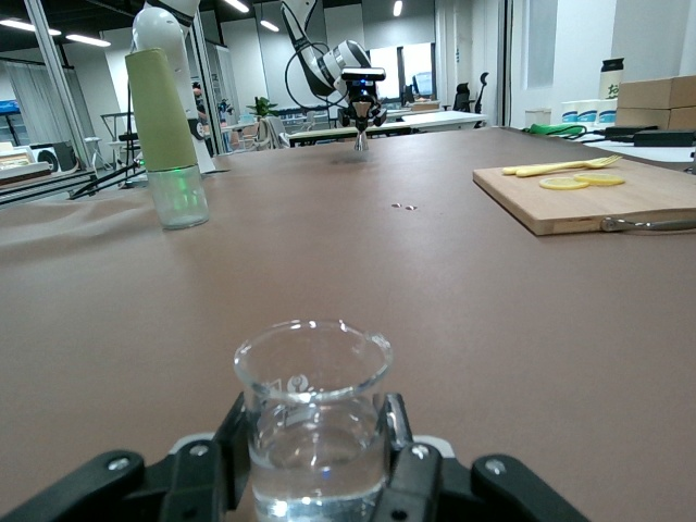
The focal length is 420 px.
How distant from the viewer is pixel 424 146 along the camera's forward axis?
4.188ft

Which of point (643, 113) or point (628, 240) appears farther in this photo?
point (643, 113)

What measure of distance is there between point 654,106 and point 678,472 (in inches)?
46.10

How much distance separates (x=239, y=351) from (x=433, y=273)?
235 mm

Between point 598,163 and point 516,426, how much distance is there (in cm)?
57.7

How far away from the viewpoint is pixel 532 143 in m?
1.099

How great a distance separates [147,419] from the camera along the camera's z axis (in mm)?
211

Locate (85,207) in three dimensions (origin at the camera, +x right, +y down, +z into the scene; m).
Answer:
(-0.495, -0.104, 0.778)

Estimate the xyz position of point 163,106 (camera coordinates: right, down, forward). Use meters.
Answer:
(-0.247, -0.207, 0.553)

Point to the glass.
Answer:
[312, 409]

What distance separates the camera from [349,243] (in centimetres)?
45.2

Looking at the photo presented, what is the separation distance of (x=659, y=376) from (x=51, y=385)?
33.1 centimetres

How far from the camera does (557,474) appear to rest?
0.156 m

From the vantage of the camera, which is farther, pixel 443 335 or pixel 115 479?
pixel 443 335

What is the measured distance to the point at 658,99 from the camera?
1004 mm

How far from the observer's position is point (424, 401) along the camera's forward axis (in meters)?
0.202

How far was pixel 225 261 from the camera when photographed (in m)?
0.435

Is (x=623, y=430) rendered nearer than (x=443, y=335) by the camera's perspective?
Yes
